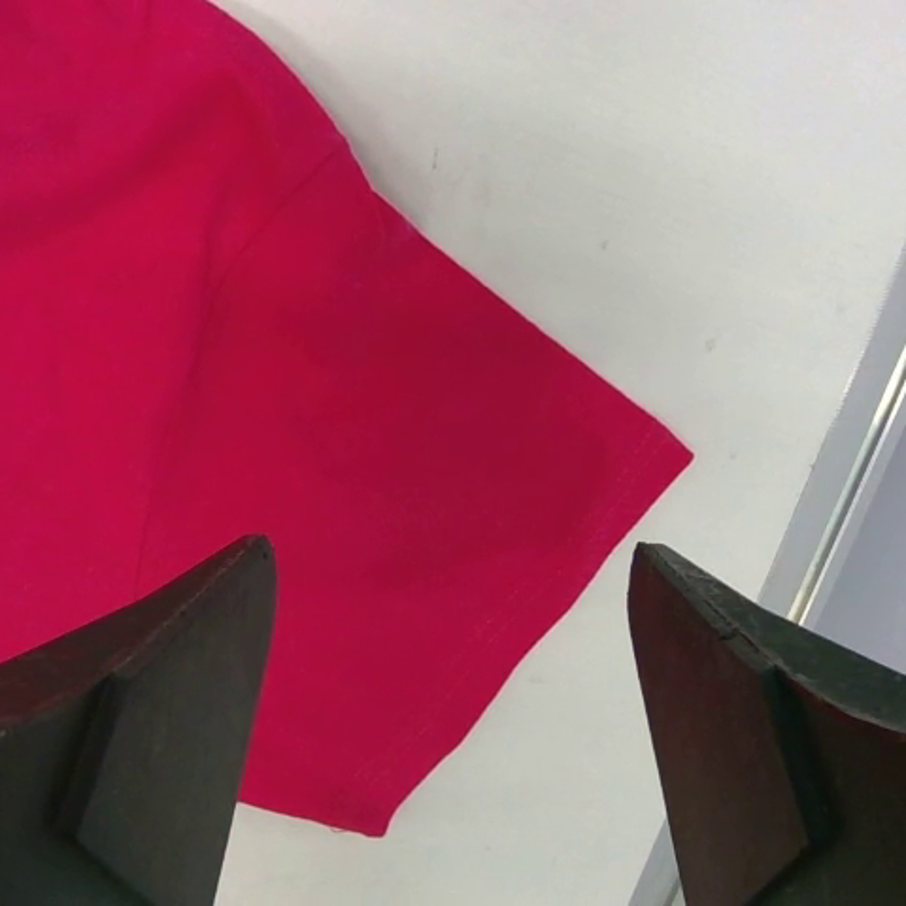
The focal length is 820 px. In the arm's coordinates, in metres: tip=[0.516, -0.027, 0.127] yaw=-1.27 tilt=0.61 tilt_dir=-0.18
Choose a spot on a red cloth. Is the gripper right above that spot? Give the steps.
Red cloth: at (80, 340)
Spot straight below the gripper: (340, 396)
Offset right in the picture ≈ -0.070 m
Offset up in the picture ≈ 0.022 m
Picture right, in the arm's axes = (cos(yaw), sin(yaw)) = (cos(-1.27), sin(-1.27)) = (0.296, -0.955)
Picture up, in the arm's axes = (-sin(yaw), cos(yaw)) = (0.955, 0.296)
Move = offset right × picture right + offset up × picture up = -0.070 × (0.296, -0.955) + 0.022 × (0.955, 0.296) = (0.000, 0.073) m
Target = tip + move = (0.516, -0.027) + (0.000, 0.073) = (0.516, 0.046) m
Distance to move = √(0.000² + 0.073²) = 0.073 m
Lined up (within 0.02 m)? 0.073 ≥ 0.02, so no
